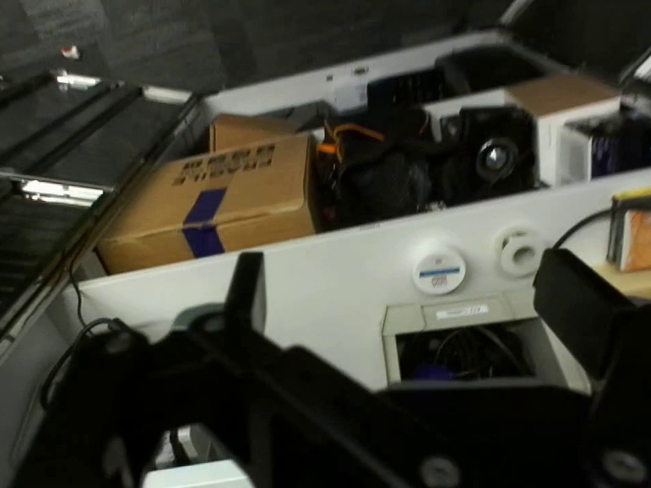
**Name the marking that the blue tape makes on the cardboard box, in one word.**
stripe

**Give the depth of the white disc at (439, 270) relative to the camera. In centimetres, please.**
62.8 centimeters

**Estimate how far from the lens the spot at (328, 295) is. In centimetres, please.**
66.1 centimeters

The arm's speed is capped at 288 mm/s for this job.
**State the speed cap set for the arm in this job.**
The arm's speed is capped at 288 mm/s.

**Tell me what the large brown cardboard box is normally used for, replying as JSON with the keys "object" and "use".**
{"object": "cardboard box", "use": "packing, storing or shipping items"}

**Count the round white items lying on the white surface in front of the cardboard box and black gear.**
two

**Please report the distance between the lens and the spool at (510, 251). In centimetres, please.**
61.6 centimeters

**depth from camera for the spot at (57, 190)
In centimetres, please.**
82.7 centimeters

